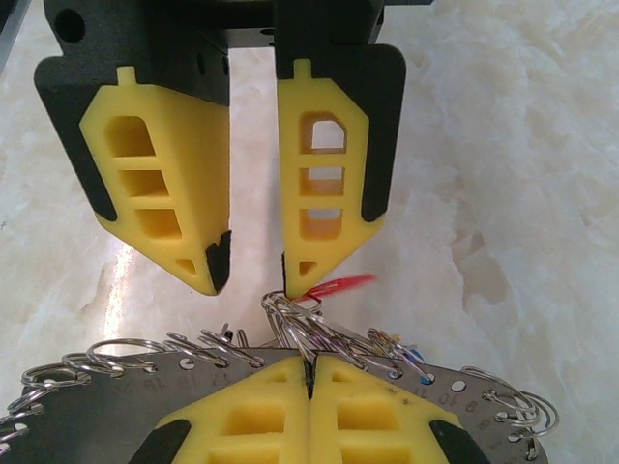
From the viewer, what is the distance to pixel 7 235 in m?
0.19

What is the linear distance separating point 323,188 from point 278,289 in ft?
0.34

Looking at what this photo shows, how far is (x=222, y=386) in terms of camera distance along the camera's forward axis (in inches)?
4.08

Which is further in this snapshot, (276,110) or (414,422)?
(276,110)

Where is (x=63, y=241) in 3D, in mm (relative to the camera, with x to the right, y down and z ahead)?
(-124, 3, 190)

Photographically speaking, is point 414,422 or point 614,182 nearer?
point 414,422

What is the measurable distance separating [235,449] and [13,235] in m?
0.19

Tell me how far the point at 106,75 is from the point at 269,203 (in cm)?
13.1

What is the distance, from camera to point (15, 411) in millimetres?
103

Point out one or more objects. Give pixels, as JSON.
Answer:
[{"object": "red tag", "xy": [338, 284]}]

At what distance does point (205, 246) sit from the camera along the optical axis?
10.5 cm

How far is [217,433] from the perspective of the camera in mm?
62

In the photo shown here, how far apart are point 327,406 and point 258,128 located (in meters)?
0.19

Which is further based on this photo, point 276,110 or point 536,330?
point 276,110

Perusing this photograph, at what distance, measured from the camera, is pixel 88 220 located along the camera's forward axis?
0.639ft

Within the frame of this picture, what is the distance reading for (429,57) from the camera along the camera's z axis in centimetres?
25.9

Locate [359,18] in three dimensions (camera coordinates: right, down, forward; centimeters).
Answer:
(0.9, -4.1, 7.1)

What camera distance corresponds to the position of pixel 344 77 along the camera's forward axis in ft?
0.25
